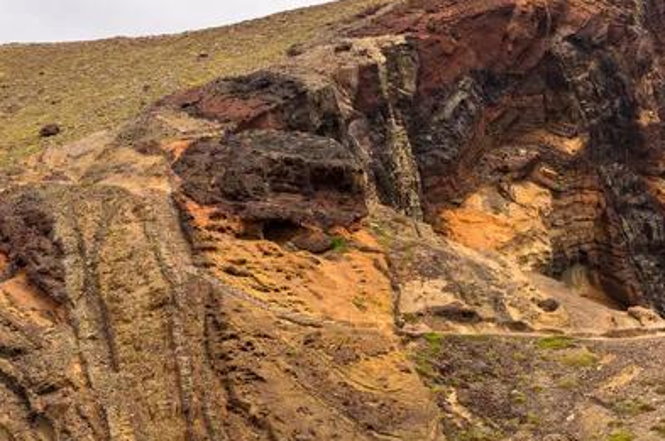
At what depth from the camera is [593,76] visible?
55879 mm

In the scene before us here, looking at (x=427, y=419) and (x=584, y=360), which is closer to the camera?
(x=427, y=419)

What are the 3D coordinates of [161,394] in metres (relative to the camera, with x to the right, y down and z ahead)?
(-4.87, 4.98, 26.37)

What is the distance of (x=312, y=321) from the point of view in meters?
30.0

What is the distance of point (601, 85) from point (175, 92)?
2694 centimetres

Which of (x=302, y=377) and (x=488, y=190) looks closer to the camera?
(x=302, y=377)

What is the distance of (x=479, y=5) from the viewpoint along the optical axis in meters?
54.9

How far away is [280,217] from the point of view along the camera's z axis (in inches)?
1330

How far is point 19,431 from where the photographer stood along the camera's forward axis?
2524cm

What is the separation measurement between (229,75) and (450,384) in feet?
77.7

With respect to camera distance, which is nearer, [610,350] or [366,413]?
[366,413]

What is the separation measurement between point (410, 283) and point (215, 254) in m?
8.65

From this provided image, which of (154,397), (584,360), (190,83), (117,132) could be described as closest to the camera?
(154,397)

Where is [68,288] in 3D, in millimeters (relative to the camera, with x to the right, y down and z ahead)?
(-8403, 2159, 29650)

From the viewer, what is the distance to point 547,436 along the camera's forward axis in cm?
3023

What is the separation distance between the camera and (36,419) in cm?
2574

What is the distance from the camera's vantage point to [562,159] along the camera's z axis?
55.1 m

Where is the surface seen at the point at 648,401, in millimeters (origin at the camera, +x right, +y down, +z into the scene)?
(11034, 6325, 30985)

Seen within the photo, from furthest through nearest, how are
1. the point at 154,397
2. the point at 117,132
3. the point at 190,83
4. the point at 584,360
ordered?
the point at 190,83 > the point at 117,132 > the point at 584,360 > the point at 154,397

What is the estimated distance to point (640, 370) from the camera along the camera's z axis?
33049 millimetres

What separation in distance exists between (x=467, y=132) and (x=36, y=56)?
1272 inches

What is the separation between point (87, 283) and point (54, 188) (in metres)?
6.76

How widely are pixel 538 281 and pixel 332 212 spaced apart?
14216mm
